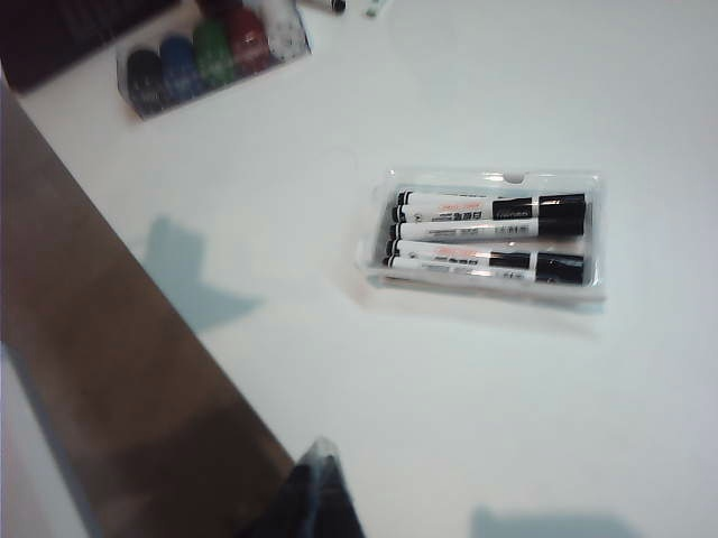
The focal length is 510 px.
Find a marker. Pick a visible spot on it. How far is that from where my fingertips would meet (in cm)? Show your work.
Where the fingertips would meet: at (317, 465), depth ≈ 9.6 cm
Marker: at (467, 230), depth ≈ 39.1 cm
Ahead = object depth − fingertip depth = 39.1 − 9.6 = 29.5 cm
Right of the fingertips ≈ 8.7 cm
Down from the fingertips ≈ -6.6 cm
Distance = √(ahead² + right² + down²) = √(29.5² + 8.7² + (-6.6)²) = 31.5 cm
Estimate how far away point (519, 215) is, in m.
0.379
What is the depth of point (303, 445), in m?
0.353
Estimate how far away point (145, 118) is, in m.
0.563
